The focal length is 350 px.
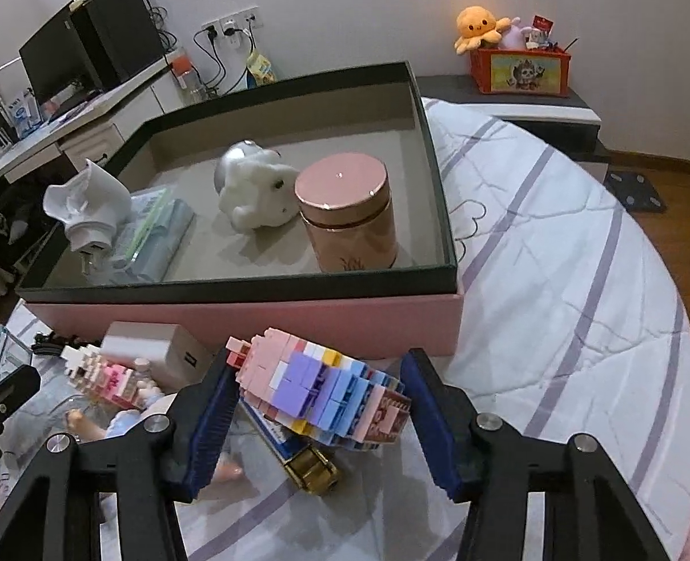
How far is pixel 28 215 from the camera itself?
1188 mm

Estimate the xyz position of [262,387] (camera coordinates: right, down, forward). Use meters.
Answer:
(-0.021, 0.028, 0.086)

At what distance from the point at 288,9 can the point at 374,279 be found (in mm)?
1317

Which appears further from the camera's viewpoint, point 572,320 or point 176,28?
point 176,28

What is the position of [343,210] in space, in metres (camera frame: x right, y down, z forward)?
(-0.001, -0.030, 0.149)

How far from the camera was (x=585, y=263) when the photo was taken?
0.17m

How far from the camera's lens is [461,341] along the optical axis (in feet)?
0.51

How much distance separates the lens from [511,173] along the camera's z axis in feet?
0.73

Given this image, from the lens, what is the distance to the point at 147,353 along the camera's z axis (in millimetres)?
144

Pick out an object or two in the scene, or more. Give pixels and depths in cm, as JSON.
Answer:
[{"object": "box", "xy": [269, 313], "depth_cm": 13.9}, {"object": "bed", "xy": [583, 242], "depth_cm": 17.4}]

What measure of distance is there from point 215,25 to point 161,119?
44.11 inches

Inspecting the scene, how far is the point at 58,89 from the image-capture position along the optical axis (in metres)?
1.04

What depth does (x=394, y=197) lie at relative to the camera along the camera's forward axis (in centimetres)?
22.8

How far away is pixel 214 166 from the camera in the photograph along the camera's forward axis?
30.8 cm

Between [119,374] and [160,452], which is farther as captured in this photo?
[119,374]

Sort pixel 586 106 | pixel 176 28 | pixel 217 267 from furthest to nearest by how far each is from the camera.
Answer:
1. pixel 176 28
2. pixel 586 106
3. pixel 217 267

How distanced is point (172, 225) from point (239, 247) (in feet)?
0.19

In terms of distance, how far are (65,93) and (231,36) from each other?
0.98m
